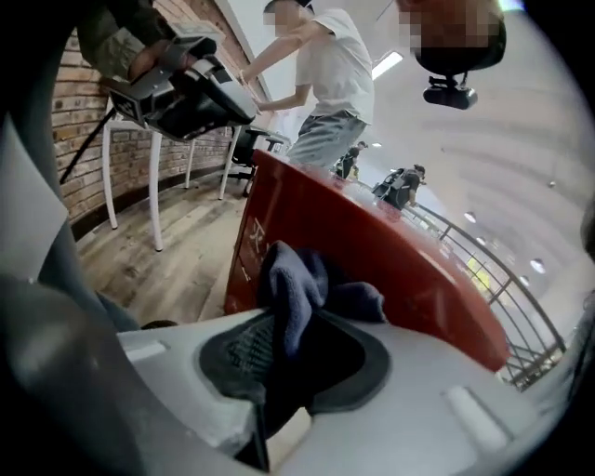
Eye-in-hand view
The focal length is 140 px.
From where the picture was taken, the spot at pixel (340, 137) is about 54.6 cm away.
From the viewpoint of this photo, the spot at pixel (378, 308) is 8.5 cm away.
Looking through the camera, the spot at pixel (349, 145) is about 62.7 cm away.
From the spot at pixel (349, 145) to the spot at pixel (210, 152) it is 158.9 cm.
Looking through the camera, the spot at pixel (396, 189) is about 196.7 cm away.
